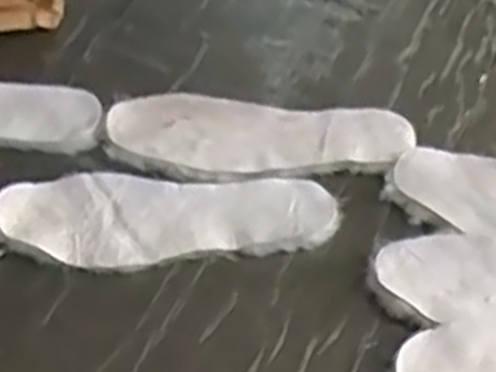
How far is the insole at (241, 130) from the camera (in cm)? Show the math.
Endpoints: (103, 122), (415, 146)
Real size: about 26.9 cm
Size in the image = sqrt((415 - 103)^2 + (146 - 122)^2) = 313 px
Focal length: about 860 px
Depth = focal length * real size / size in the image = 860 * 26.9 / 313 = 73.9 cm
